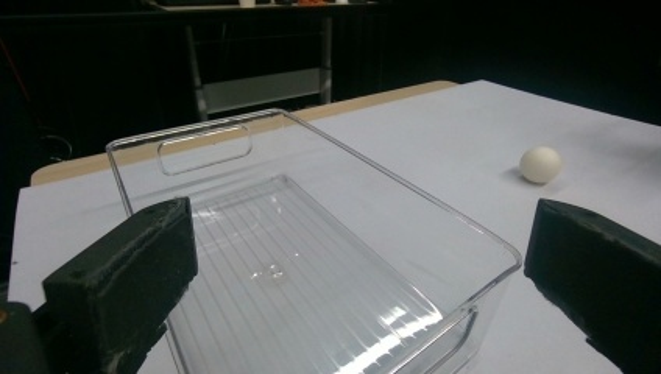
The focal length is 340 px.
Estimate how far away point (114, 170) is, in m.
0.242
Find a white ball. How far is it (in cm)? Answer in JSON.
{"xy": [540, 164], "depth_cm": 36.1}
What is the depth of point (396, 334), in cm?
22.1
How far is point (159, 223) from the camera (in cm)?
7.3
